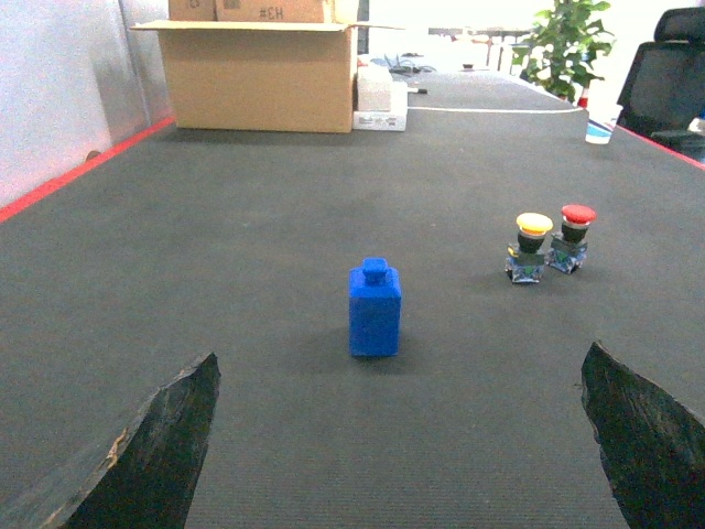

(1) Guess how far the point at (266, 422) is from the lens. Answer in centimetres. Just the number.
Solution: 35.3
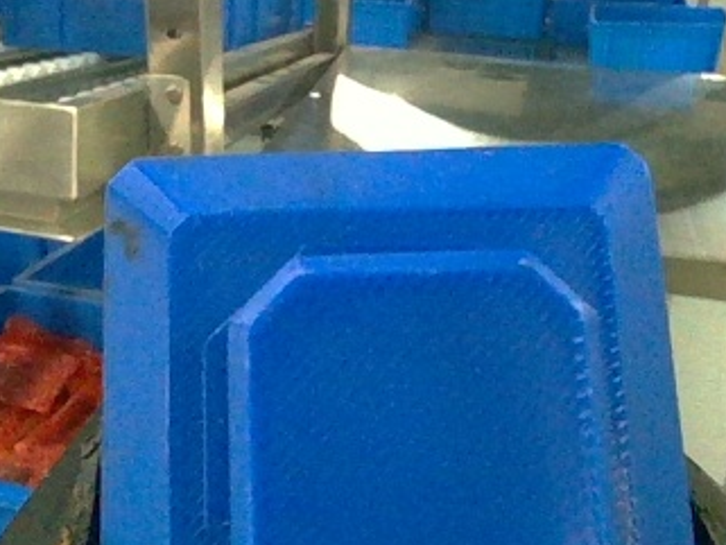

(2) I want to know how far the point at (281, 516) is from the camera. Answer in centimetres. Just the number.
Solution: 6.7
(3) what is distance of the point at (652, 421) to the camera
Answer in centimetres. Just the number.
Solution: 7.2
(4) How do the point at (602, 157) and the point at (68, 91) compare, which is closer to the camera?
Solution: point at (602, 157)
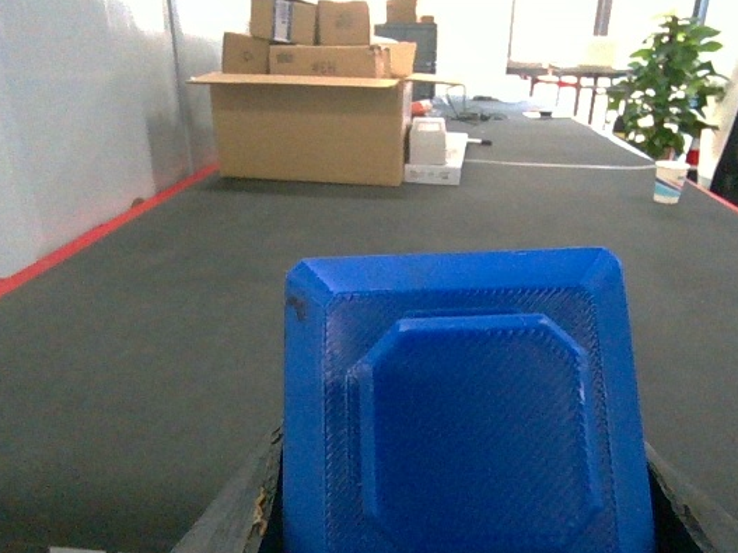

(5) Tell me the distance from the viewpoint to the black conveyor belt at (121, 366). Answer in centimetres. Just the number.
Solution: 64.3
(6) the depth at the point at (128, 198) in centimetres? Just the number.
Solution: 120.5
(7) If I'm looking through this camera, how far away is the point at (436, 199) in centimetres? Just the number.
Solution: 128.5
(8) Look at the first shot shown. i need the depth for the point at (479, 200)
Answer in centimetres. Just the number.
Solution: 77.0
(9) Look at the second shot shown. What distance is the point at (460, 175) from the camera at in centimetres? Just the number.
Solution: 7.2
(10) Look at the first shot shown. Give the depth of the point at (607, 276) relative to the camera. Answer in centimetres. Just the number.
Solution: 54.8
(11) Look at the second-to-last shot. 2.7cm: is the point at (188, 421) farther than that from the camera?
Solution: Yes
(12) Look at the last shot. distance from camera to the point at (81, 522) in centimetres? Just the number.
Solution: 46.8
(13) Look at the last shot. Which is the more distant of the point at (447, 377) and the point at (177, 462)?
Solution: point at (177, 462)
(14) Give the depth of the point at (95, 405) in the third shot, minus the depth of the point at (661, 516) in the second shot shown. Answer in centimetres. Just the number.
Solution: 50.4
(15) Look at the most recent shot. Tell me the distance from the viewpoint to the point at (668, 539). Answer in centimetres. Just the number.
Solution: 6.7
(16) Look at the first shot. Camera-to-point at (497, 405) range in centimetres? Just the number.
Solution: 37.1
